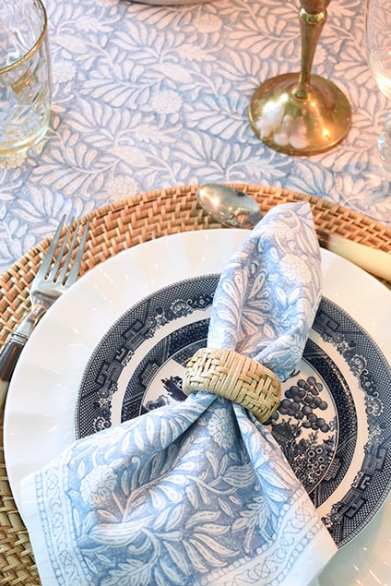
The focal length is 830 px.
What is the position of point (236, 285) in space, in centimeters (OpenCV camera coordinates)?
(3, 0, 52)

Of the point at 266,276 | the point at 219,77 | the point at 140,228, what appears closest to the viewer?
the point at 266,276

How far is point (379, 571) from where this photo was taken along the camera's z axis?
496 mm

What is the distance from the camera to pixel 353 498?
0.50 metres

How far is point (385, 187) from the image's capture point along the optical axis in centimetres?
72

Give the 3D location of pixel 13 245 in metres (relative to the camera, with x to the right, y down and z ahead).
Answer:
(-0.15, -0.04, 0.69)

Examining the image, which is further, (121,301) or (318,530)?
(121,301)

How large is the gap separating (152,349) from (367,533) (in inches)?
7.2

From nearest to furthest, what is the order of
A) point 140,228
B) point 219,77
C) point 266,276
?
point 266,276 → point 140,228 → point 219,77

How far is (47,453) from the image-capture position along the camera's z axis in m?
0.54

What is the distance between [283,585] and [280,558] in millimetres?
14

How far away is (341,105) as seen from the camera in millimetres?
762

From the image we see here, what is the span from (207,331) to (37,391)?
0.12 metres

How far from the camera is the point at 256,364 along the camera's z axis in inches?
19.0

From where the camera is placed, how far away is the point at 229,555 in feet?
1.49

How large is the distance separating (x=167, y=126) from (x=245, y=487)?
0.40m

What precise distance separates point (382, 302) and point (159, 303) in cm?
16

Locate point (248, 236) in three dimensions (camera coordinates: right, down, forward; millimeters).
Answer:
(35, -37, 548)

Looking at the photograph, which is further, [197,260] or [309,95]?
[309,95]

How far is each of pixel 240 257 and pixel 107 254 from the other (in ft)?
0.52

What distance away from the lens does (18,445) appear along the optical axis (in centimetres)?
54

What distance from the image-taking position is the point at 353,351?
554 mm

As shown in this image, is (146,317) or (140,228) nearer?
(146,317)
